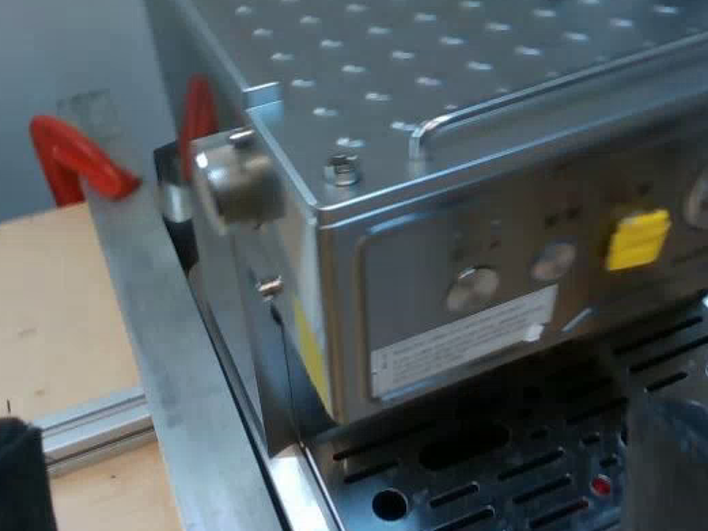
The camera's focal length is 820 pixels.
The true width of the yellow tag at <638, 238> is 1.9cm.
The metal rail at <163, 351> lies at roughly 53.4cm from the camera.
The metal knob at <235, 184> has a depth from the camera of 28.7cm.
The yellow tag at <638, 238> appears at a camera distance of 26.7cm.
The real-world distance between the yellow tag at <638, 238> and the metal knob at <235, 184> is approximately 13.5cm.
